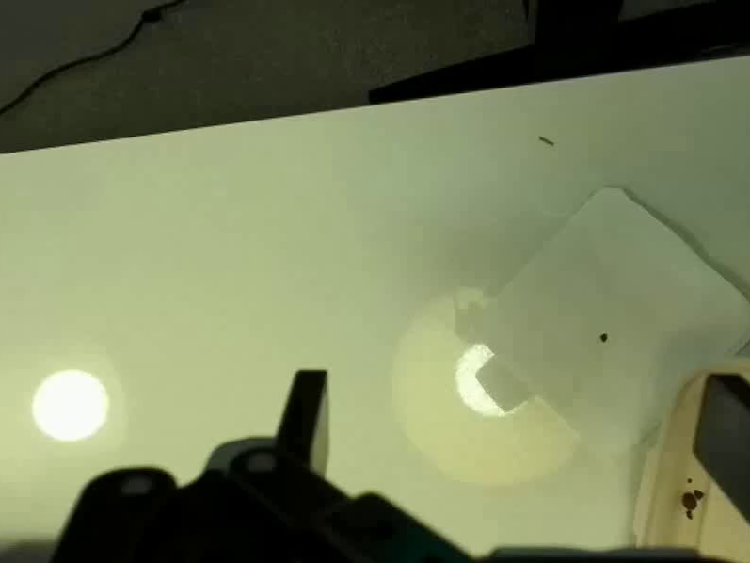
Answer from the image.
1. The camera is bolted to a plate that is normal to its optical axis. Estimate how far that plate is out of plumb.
78 deg
